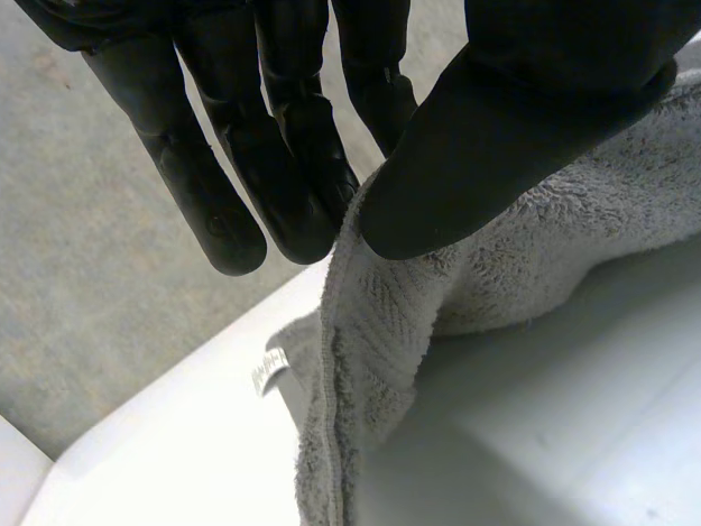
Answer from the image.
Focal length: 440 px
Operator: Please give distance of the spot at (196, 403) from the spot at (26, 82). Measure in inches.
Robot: Approx. 17.5 inches
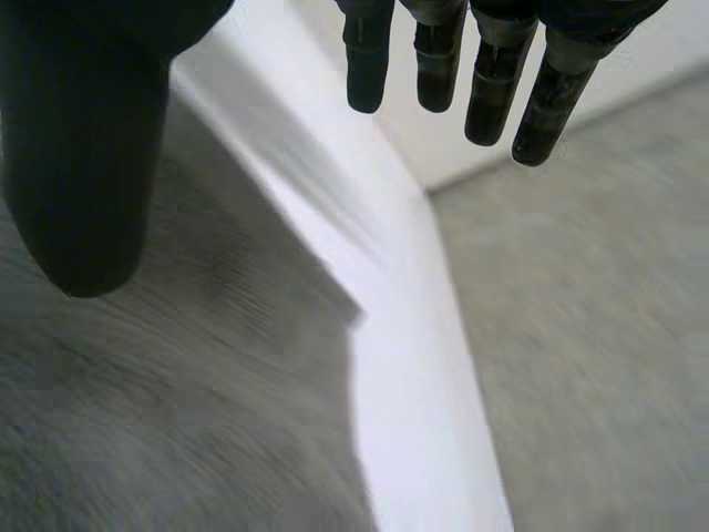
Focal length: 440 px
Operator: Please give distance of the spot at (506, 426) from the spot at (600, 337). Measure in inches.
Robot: Approx. 7.0 inches
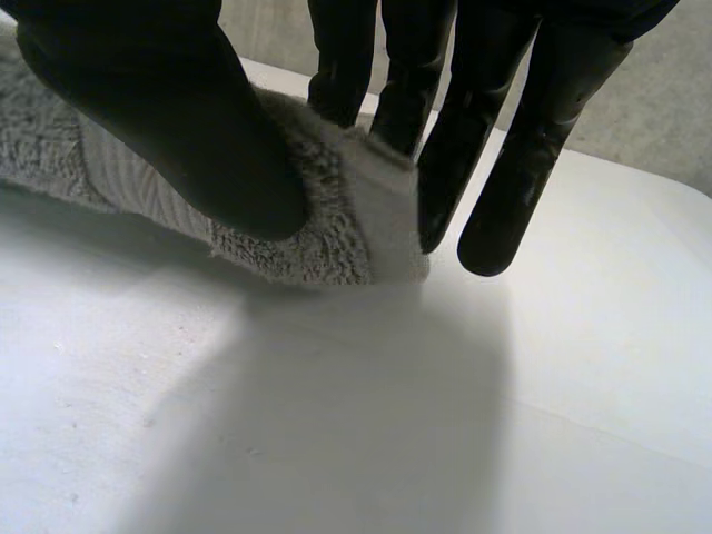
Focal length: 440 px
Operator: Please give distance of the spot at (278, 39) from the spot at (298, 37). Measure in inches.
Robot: Approx. 1.2 inches
